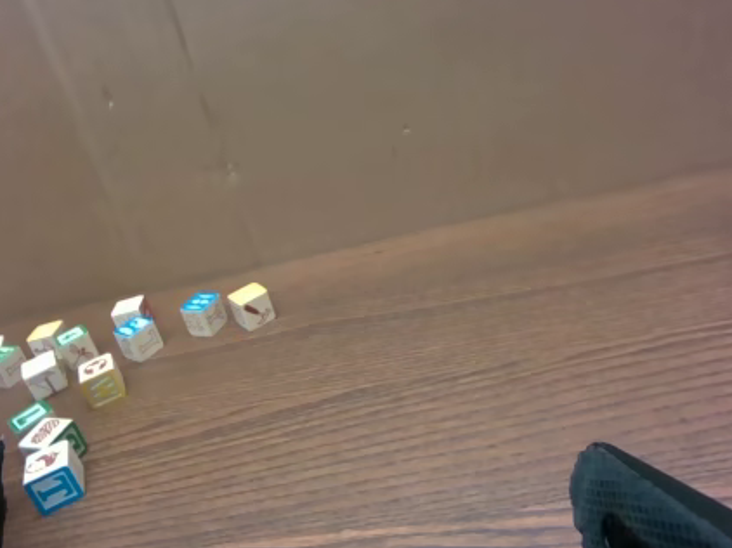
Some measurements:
In a straight line, how far is the ball cube at (x=202, y=309) from the fingertips? Answer: 44.2 centimetres
